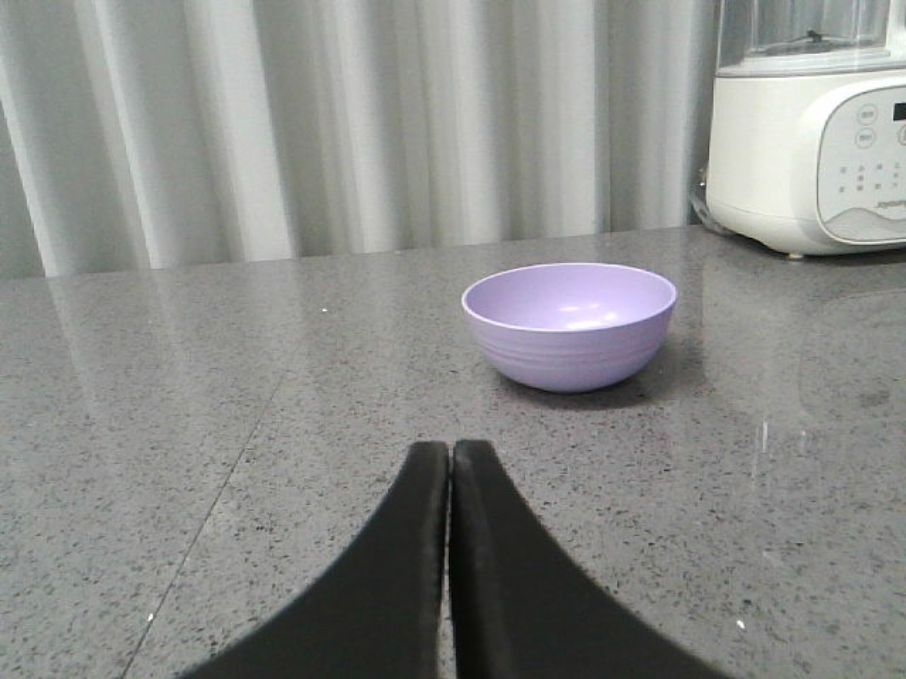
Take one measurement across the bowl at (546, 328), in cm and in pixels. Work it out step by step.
Actual size ≈ 11.5 cm
Endpoints: (470, 328), (666, 328)
Apparent size = 666 - 470 = 196 px
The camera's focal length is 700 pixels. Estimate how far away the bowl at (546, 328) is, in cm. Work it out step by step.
Distance = focal length × actual size / apparent size = 700 × 11.5 / 196 = 41.1 cm
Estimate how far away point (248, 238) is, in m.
0.859
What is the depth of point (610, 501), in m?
0.338
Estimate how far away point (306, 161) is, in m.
0.838
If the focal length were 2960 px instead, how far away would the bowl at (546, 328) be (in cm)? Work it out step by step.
Distance = focal length × actual size / apparent size = 2960 × 11.5 / 196 = 173.7 cm
